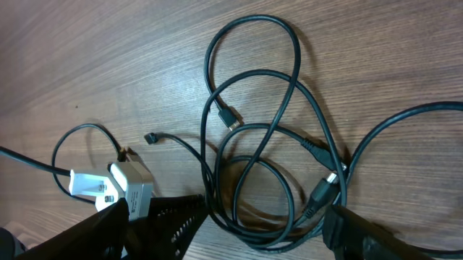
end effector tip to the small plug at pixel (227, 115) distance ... 7.0 in
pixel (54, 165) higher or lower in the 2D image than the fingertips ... higher
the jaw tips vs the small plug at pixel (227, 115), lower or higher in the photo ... lower
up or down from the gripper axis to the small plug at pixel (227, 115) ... down
